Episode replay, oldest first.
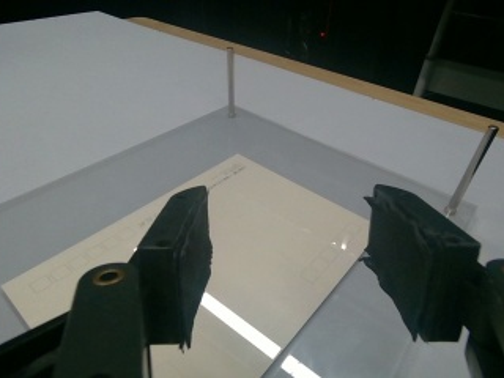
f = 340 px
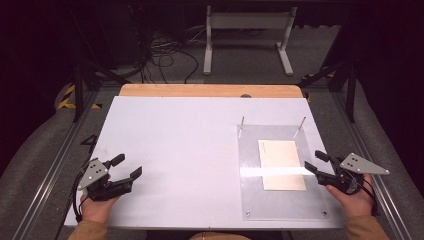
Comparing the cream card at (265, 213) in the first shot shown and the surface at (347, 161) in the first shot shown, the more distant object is the surface at (347, 161) in the first shot shown.
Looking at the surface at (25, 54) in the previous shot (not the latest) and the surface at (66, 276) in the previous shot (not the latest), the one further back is the surface at (25, 54) in the previous shot (not the latest).
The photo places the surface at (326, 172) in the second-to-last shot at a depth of two hundred eighty-two millimetres.
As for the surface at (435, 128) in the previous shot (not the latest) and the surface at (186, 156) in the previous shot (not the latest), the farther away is the surface at (435, 128) in the previous shot (not the latest).
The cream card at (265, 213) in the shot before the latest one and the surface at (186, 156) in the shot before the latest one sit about ninety-three millimetres from each other.
